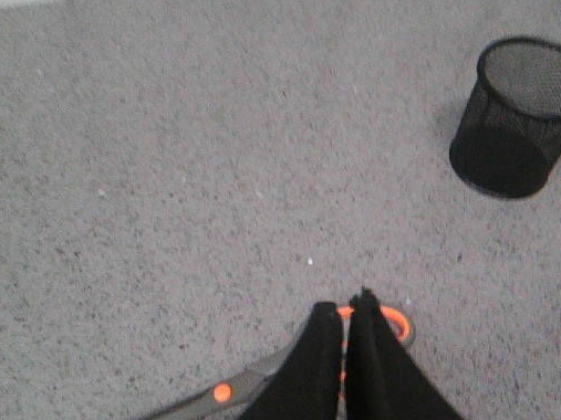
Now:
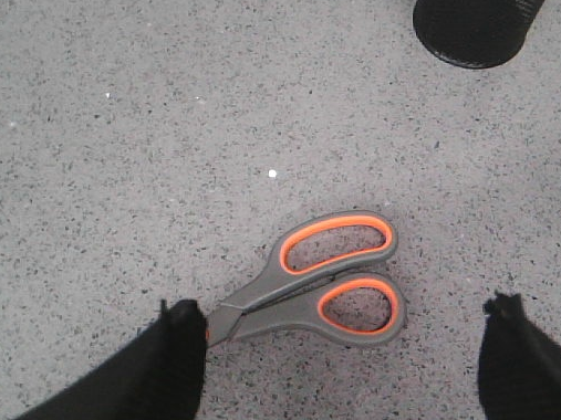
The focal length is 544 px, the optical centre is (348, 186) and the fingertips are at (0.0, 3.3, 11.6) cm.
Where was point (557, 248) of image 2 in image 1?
out of view
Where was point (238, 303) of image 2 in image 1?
[263, 369]
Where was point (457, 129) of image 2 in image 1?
[479, 247]
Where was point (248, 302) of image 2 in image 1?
[272, 369]
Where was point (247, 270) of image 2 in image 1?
[275, 341]
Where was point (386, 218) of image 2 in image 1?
[406, 314]
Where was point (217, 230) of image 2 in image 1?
[254, 303]
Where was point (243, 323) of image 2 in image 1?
[264, 388]
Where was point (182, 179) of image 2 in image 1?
[230, 255]
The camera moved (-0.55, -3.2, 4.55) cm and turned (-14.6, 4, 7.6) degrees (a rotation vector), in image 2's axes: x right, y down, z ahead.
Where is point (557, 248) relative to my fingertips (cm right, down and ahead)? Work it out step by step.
In image 1: out of view, so can't triangulate
Depth ≈ 32.9 cm
Right of the camera = (x - centre x) · depth / focal length = (557 - 348) · 32.9 / 544 = 12.6 cm
Down from the camera = (y - centre y) · depth / focal length = (248 - 186) · 32.9 / 544 = 3.7 cm
Offset = (right, down, depth) - fingertips = (12.6, 3.7, 32.9) - (0.0, 3.3, 11.6) = (12.6, 0.4, 21.3) cm
Between the fingers? no
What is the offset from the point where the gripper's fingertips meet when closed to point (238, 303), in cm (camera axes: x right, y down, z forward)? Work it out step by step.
In image 1: (263, 369)
Lens distortion: small
Corrected for the turn = (263, 369) rotated by (14.6, -4, -7.6) degrees = (244, 237)
Parallax in y = 237 - 303 = -66 px
Pixels from centre = 237 - 186 = 51 px
Depth = (focal length · move down - pixels from centre · move ahead) / parallax = (544 · (-3.2) - 51 · 4.55) / (-66) = (-1740.8 - 232.05) / (-66) = -1972.85 / (-66) = 29.9 cm
Right of the camera = (x - centre x) · depth / focal length = (238 - 348) · 29.9 / 544 = -6.0 cm
Down from the camera = (y - centre y) · depth / focal length = (303 - 186) · 29.9 / 544 = 6.4 cm
Offset = (right, down, depth) - fingertips = (-6.0, 6.4, 29.9) - (0.0, 3.3, 11.6) = (-6.0, 3.1, 18.3) cm
Between the fingers? no
